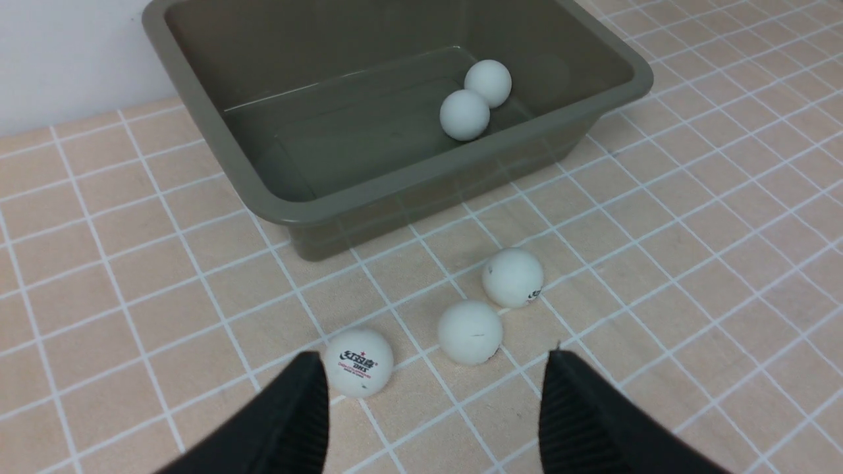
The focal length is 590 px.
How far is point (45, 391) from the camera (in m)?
0.318
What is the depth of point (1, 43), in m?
0.404
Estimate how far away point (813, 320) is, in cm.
42.3
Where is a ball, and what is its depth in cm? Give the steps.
Location: (469, 321)
Edge pixels: (470, 300), (470, 365)
Size in the image = 365 - 300 = 65 px
Physical size ≈ 3.7 cm
Depth = focal length · physical size / size in the image = 590 · 3.7 / 65 = 33.6 cm
